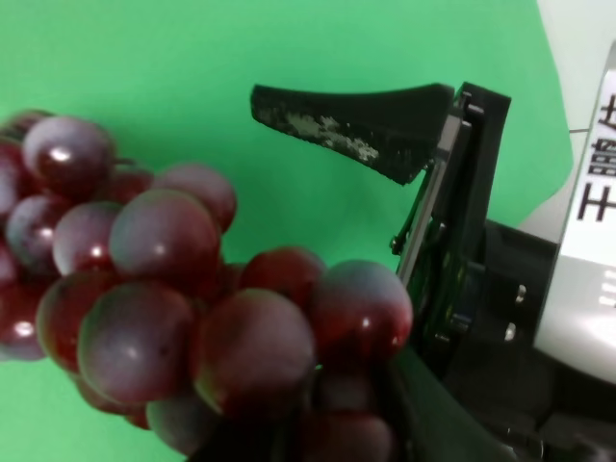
[INFO] point (65, 67) or point (505, 41) farther away: point (505, 41)
[INFO] deeper object, point (330, 192) vs point (201, 60): point (330, 192)
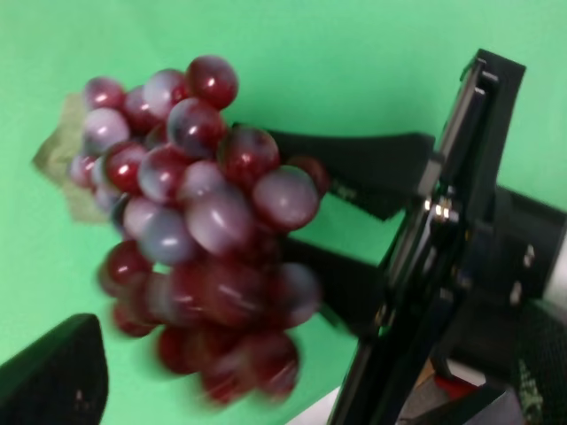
[INFO] point (360, 174) or point (283, 68) farther away: point (283, 68)
[INFO] deeper object, point (86, 100) vs the grapes at (205, 213): point (86, 100)
